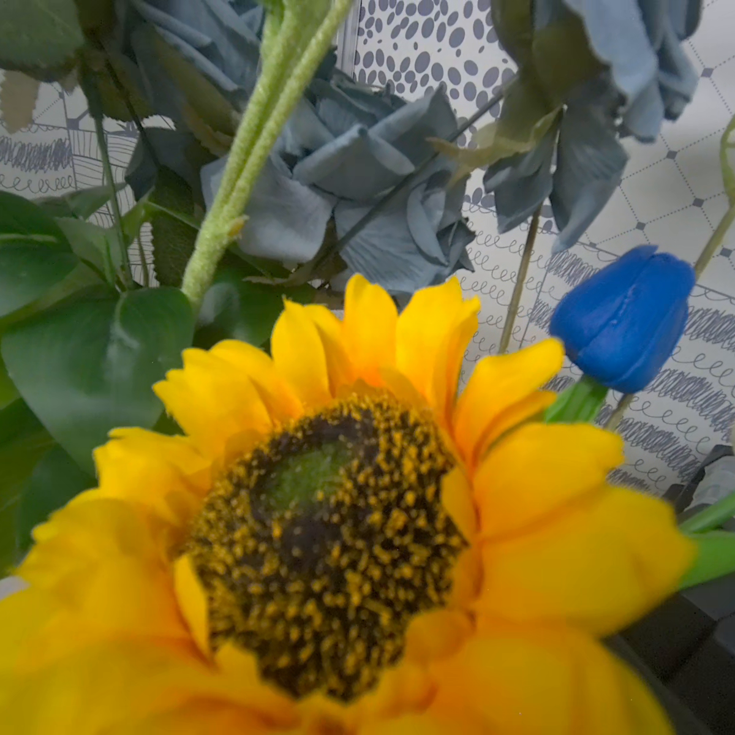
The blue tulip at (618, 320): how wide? That'd be about 3.2 cm.
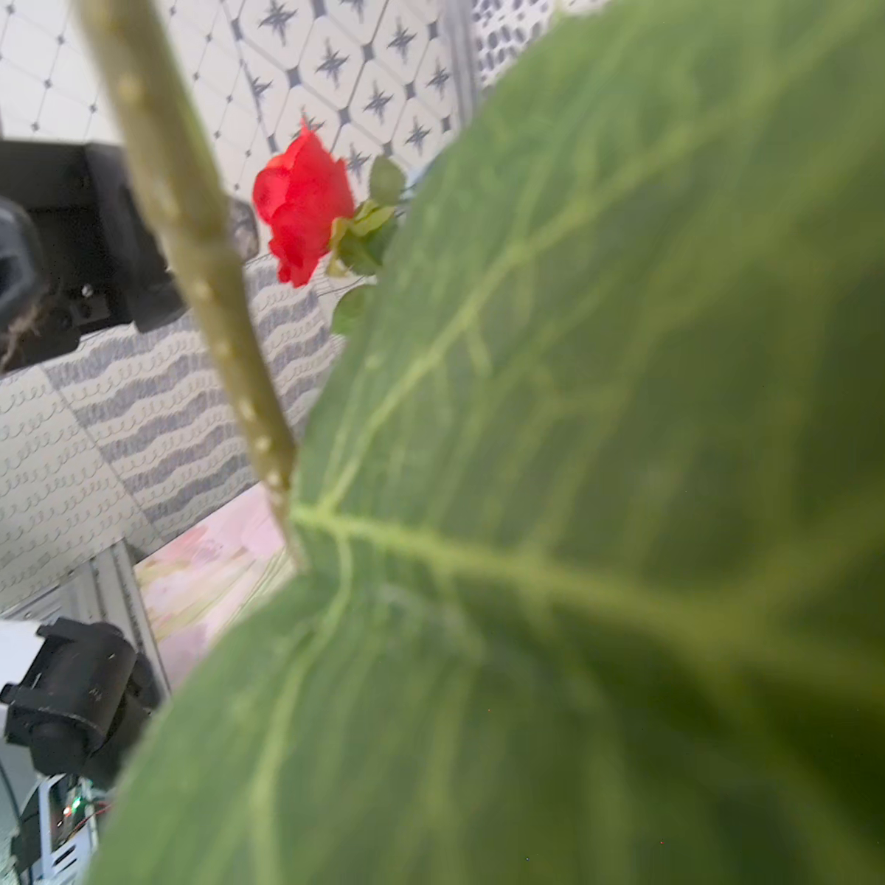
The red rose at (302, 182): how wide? That'd be about 7.0 cm.
